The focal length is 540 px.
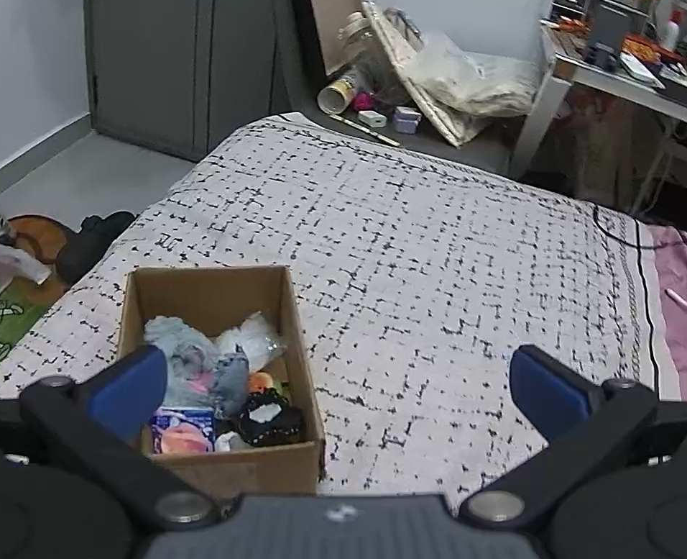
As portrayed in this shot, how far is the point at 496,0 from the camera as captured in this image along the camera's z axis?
3.697 feet

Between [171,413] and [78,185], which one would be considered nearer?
[171,413]

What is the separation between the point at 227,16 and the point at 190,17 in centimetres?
12.8

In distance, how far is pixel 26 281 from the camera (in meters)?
1.15

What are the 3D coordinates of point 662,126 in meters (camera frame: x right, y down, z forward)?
(0.747, -0.338, 1.051)

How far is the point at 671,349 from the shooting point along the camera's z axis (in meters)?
0.62

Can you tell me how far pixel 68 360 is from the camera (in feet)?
1.63

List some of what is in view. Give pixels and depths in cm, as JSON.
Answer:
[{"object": "grey door", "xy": [174, 16], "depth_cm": 141.8}]

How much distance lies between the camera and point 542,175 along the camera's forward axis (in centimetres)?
117.7

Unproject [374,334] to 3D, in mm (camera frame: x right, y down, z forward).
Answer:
(34, 60, 584)

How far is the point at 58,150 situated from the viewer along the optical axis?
161.1 cm

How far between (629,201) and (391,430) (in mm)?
973

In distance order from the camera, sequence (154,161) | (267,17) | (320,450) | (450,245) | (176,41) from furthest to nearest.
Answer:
(154,161), (176,41), (267,17), (450,245), (320,450)

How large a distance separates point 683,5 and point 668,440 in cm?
125.4

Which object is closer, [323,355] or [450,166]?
[323,355]

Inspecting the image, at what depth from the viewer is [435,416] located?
0.51m

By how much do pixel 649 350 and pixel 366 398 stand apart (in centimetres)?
38.2

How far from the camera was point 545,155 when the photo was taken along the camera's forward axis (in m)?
1.15
